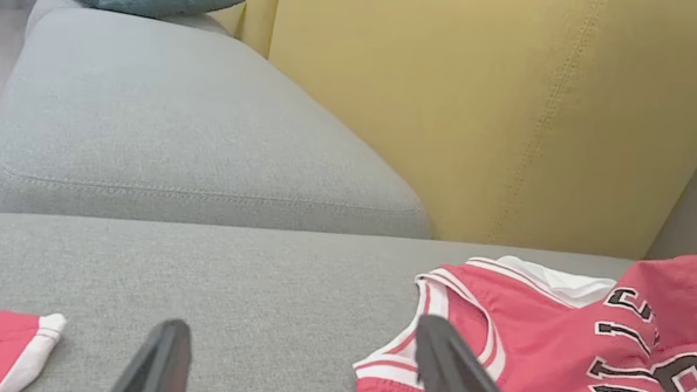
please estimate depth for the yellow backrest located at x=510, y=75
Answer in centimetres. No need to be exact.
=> Close to 74 centimetres.
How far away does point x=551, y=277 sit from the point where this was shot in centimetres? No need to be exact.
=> Roughly 47 centimetres.
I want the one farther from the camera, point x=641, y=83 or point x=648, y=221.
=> point x=648, y=221
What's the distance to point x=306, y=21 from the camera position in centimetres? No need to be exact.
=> 142 centimetres, roughly.
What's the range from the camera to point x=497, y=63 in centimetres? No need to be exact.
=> Looks like 76 centimetres.
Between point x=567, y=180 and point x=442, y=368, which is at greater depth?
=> Point x=567, y=180 is deeper.
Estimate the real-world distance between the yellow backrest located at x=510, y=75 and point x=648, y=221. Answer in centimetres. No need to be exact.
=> Roughly 30 centimetres.
